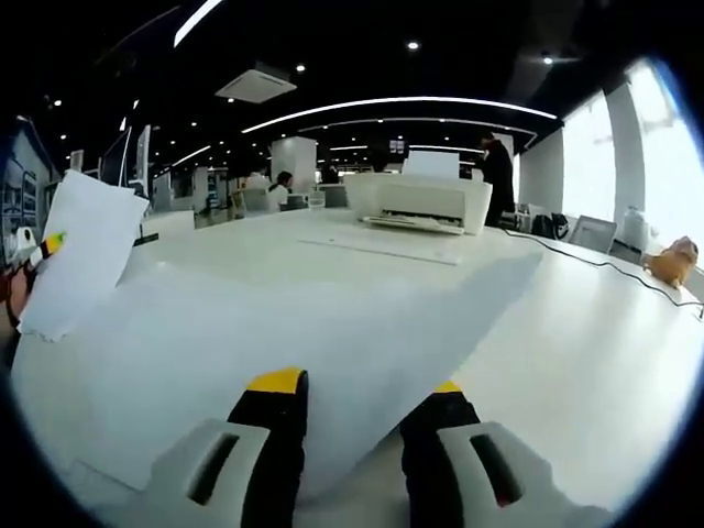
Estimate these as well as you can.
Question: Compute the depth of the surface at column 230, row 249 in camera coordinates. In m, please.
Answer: 0.390 meters

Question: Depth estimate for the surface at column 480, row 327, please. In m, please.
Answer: 0.169 meters

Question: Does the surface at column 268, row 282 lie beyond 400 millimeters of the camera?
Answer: no

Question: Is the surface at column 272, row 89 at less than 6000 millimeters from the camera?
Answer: yes

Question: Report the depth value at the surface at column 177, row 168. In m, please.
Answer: 4.346 meters

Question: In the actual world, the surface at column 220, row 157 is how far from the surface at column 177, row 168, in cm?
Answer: 131.7 centimeters

